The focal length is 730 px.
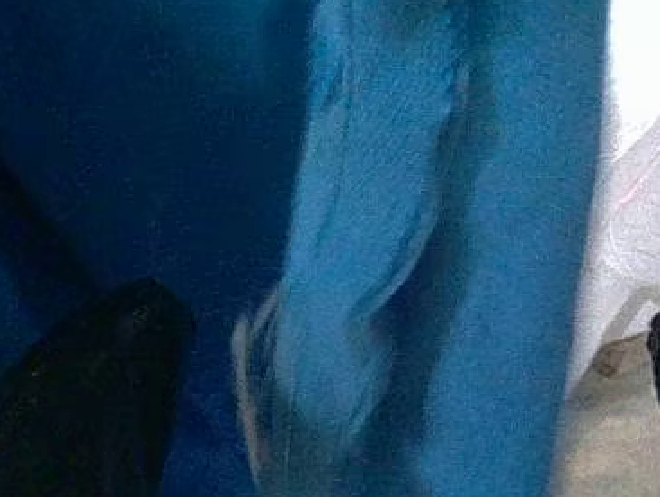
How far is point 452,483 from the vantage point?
3.48 inches

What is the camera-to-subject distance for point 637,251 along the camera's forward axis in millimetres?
583

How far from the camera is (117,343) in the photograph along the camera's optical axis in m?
0.080

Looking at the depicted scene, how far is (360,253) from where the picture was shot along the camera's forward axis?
8.5 centimetres

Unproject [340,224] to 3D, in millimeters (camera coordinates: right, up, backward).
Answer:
(1, 3, -85)

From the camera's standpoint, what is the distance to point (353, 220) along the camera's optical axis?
86mm

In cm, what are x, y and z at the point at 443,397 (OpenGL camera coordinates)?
(1.4, -1.8, -8.8)

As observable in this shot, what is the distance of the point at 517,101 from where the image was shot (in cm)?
8.9

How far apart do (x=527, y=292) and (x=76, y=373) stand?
0.051 metres

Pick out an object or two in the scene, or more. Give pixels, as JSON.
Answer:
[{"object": "blue cloth", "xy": [382, 271]}]

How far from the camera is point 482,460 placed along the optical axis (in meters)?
0.088

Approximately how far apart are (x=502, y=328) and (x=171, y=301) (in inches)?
1.63

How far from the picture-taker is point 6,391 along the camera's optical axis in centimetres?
7.3
